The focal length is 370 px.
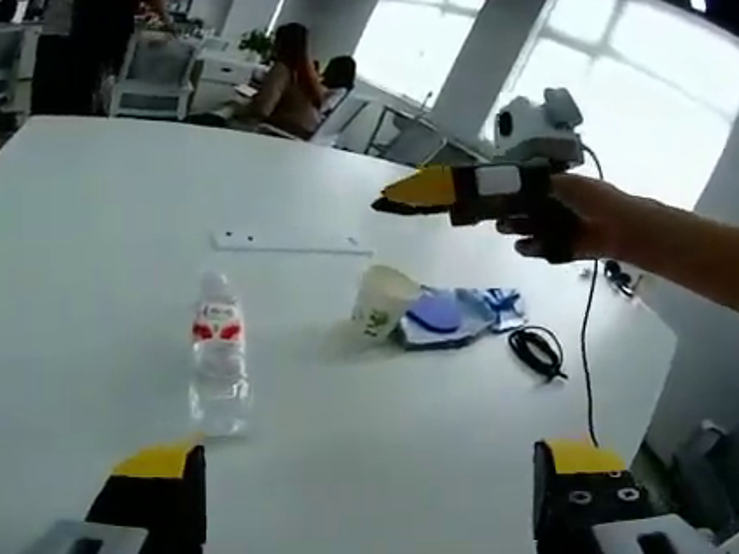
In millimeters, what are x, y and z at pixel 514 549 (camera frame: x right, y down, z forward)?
(147, 274, 274)

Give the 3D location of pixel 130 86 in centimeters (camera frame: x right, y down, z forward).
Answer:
(-146.4, -117.9, 168.1)

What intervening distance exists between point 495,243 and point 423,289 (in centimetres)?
53.9

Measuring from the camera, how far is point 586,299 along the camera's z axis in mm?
1055

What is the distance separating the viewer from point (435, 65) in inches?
128.00

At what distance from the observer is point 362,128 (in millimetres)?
3862

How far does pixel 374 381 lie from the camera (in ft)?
1.35

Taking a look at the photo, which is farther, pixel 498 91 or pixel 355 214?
pixel 498 91

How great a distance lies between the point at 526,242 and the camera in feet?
1.06

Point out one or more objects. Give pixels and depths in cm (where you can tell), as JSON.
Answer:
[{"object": "white power strip", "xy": [290, 242], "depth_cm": 58.5}, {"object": "clear water bottle", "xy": [217, 374]}, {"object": "round white table", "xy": [62, 271], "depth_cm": 32.2}, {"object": "paper cup", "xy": [386, 301], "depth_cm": 42.8}]

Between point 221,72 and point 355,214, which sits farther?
point 221,72

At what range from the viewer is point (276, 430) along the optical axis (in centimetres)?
30.7

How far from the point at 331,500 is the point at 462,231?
85.8 centimetres

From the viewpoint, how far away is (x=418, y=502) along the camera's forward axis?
296mm

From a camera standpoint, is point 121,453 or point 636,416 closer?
point 121,453

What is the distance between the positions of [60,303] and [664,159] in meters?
2.81

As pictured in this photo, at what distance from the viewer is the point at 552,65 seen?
232.1 centimetres

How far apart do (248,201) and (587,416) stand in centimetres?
71.6
